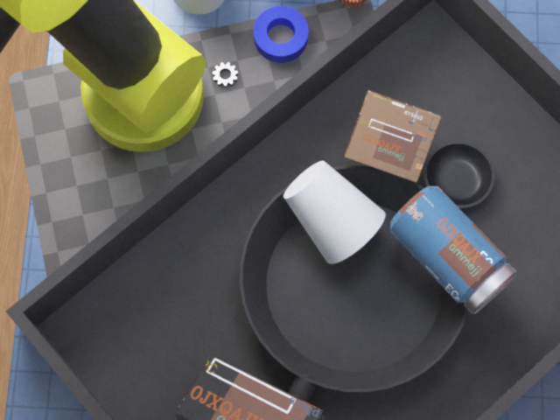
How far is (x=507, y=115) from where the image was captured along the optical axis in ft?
4.373

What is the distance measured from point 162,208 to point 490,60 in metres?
0.408

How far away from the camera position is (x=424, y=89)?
1.342m

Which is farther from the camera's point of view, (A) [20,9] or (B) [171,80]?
(B) [171,80]

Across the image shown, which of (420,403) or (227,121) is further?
(227,121)

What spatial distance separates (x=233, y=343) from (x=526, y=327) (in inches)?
12.17

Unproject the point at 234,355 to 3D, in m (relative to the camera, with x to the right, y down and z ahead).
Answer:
(-0.048, 0.152, 1.256)

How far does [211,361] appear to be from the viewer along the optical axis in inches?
45.76

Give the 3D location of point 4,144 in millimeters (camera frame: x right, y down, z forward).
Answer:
(-456, -108, 1988)

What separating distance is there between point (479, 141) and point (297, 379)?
34.0 centimetres

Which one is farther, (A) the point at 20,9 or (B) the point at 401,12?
(B) the point at 401,12

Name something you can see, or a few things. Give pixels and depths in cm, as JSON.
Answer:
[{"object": "bowl", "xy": [460, 172], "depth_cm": 130.9}]

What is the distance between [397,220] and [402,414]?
20.4 centimetres

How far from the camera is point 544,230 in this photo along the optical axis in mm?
1294

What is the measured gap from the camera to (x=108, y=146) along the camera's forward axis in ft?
4.349

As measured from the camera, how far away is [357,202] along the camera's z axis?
1.219 metres

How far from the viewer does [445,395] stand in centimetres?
124.3

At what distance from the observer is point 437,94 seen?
1340 mm
